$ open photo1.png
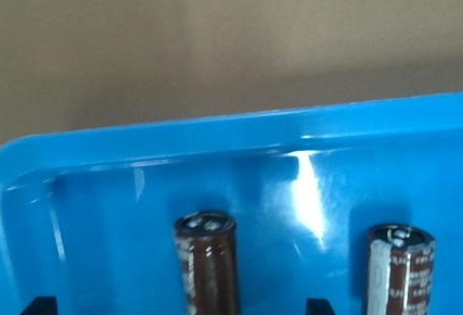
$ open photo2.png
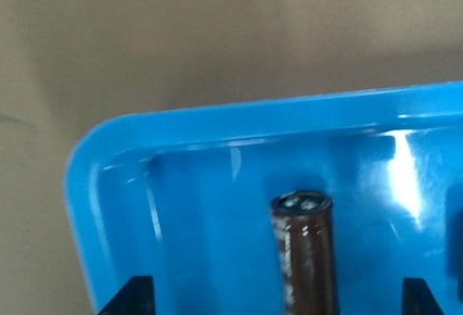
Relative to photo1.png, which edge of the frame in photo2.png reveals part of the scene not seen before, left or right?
left
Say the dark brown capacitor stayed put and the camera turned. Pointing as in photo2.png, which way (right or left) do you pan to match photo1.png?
right
